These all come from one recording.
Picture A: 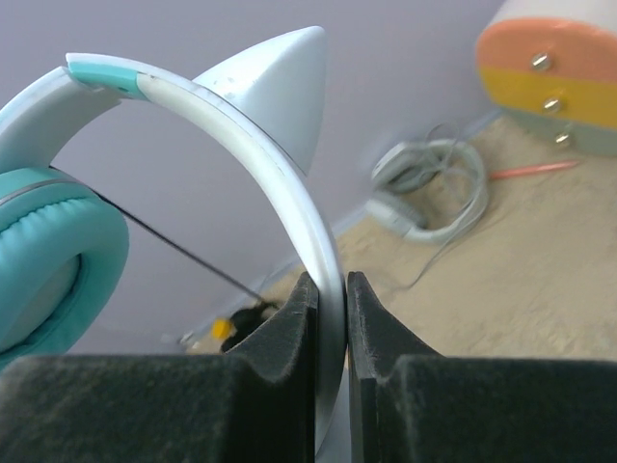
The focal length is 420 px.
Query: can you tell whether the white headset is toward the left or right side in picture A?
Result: right
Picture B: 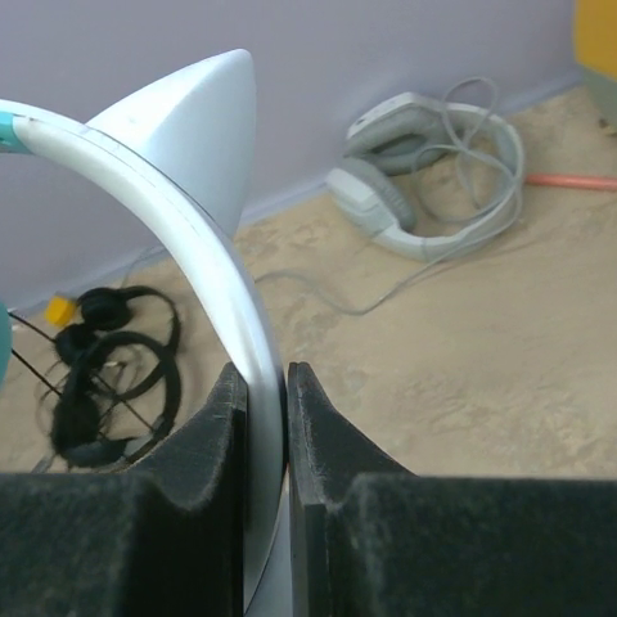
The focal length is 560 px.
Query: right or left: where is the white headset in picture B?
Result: right
